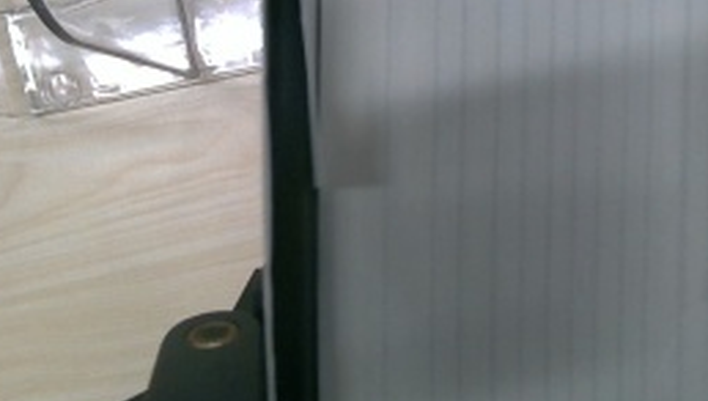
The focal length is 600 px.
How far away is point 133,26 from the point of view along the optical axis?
268 millimetres

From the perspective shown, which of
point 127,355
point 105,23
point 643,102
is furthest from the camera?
point 127,355

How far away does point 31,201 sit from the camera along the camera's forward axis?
0.922 feet

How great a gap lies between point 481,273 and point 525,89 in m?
0.02

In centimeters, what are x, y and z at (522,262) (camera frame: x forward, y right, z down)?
(6.0, 1.7, 0.6)

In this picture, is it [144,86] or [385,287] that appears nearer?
[385,287]

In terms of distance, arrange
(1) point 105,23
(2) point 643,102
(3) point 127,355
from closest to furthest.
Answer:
(2) point 643,102 → (1) point 105,23 → (3) point 127,355

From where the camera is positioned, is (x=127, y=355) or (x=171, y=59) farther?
(x=127, y=355)

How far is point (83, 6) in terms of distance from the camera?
268mm

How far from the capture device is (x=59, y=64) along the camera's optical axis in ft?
0.89

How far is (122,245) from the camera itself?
283mm

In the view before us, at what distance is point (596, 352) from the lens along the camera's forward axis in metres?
0.06

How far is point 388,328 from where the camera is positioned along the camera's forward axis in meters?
0.06

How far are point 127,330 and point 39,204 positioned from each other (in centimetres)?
6.9

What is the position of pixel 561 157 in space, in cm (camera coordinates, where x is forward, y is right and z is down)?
(5.9, 2.1, -0.4)

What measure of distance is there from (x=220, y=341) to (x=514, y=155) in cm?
4.4

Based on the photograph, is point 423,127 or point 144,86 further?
point 144,86

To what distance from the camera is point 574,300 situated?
6.0 centimetres

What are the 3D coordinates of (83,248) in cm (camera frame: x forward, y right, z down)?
(28.3, -12.2, 2.2)

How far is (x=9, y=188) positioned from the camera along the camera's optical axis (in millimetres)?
280
